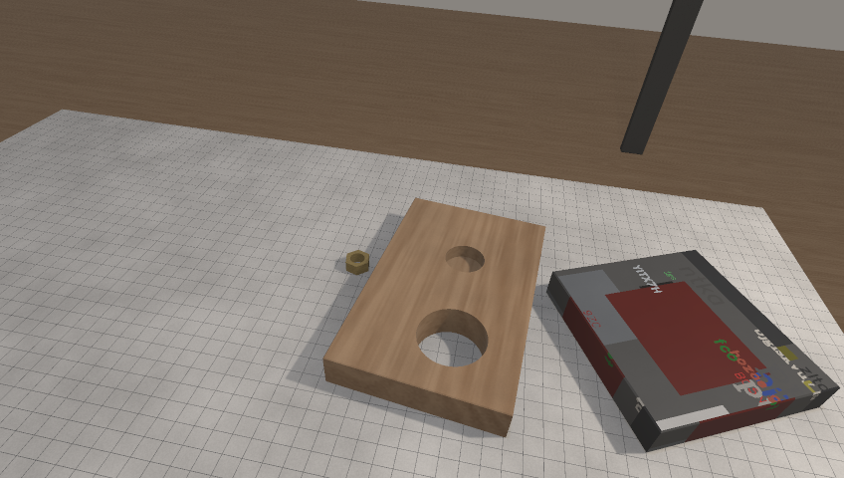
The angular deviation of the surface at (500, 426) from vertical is 0°.
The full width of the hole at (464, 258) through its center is 1 inch.
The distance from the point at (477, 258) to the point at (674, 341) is 5 inches.
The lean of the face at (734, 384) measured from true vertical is 90°.
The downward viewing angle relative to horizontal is 40°.
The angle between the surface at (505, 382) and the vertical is 90°.
